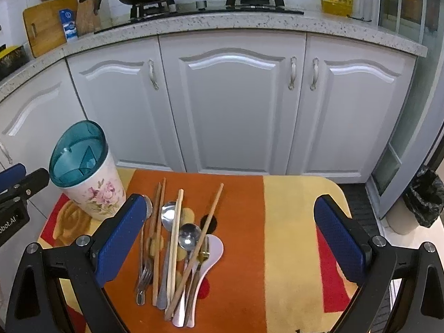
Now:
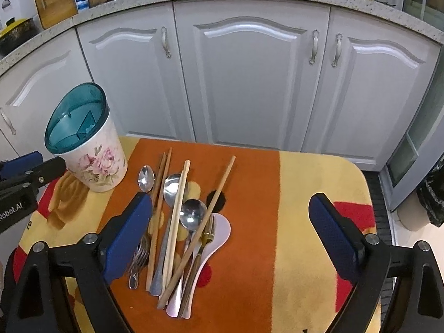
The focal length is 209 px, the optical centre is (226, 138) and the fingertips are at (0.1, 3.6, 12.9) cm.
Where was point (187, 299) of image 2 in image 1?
[190, 310]
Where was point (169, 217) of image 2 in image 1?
[168, 240]
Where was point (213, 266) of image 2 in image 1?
[211, 280]
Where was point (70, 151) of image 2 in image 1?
[76, 185]
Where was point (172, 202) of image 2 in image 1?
[170, 226]
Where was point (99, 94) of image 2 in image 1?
[97, 132]
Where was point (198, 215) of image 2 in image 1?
[194, 237]
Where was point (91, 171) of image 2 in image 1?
[95, 202]
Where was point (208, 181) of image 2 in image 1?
[201, 207]
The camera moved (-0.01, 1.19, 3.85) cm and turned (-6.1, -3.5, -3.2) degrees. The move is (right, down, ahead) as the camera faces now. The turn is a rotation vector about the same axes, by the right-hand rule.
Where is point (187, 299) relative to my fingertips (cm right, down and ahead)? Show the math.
Match in image 1: (190, 310)
Lens distortion: too large to triangulate
Depth ~ 17.7 cm
Right of the camera ~ -4.4 cm
Down from the camera ~ 17.9 cm
Offset = (right, down, depth) - fingertips = (-4.4, 17.9, 17.7) - (0.1, 3.6, 12.9) = (-4.5, 14.3, 4.8) cm
Between the fingers? no
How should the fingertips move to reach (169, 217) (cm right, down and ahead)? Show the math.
Match in image 1: (168, 240)
Lens distortion: too large to triangulate
Depth ~ 26.2 cm
Right of the camera ~ -7.8 cm
Down from the camera ~ 10.7 cm
Offset = (right, down, depth) - fingertips = (-7.8, 10.7, 26.2) - (0.1, 3.6, 12.9) = (-7.9, 7.1, 13.3) cm
Between the fingers? no
